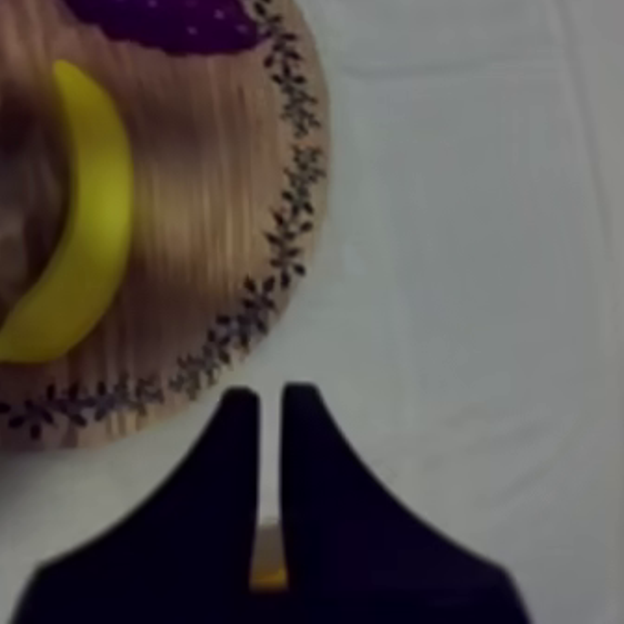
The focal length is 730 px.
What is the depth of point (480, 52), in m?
0.43
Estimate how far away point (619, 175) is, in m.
0.47
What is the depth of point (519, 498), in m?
0.45
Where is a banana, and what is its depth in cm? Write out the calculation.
Position in the image: (60, 309)
Edges: (26, 362), (111, 101)
Span in the image = sqrt((111 - 26)^2 + (362 - 101)^2) = 274 px
Physical span ≈ 12.2 cm
Distance = focal length * physical span / span in the image = 730 * 12.2 / 274 = 32.5 cm
